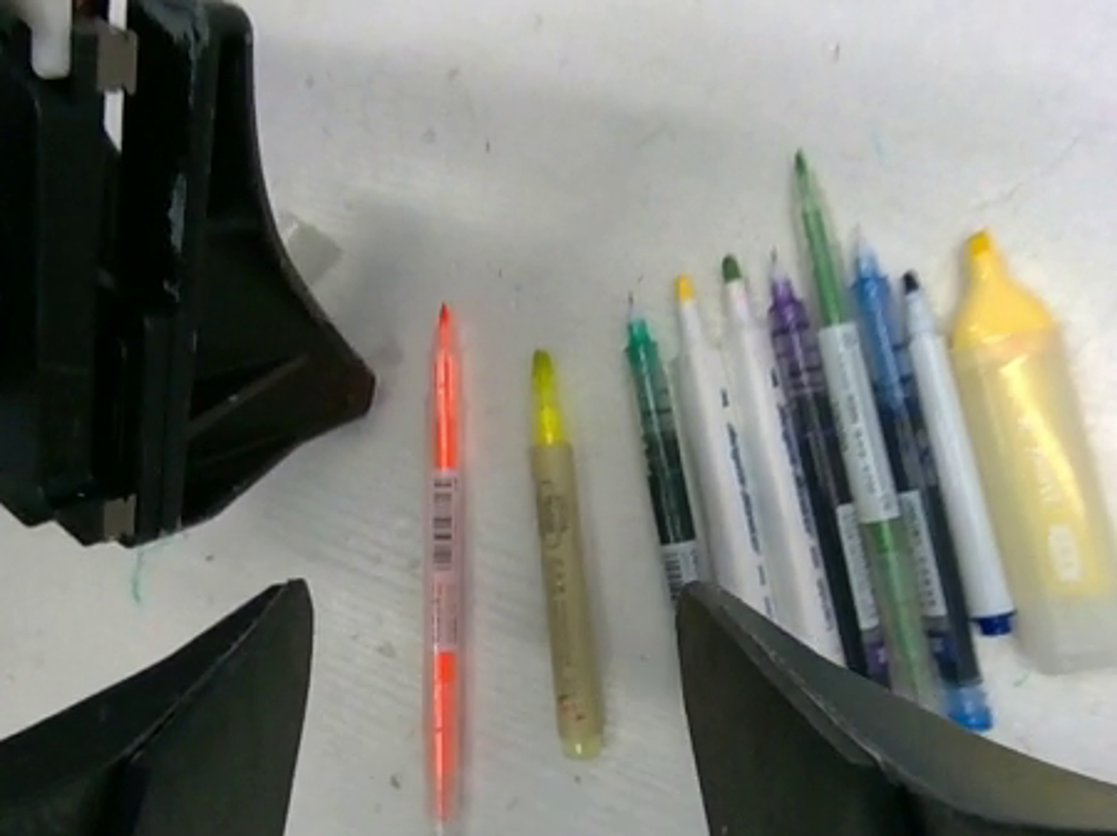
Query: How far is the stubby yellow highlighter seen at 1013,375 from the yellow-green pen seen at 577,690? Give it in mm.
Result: 129
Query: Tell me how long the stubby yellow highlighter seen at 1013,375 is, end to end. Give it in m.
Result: 0.10
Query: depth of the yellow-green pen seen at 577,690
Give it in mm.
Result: 249
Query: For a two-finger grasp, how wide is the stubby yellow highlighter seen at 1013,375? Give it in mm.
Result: 24
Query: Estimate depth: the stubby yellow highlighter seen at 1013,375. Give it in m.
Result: 0.22
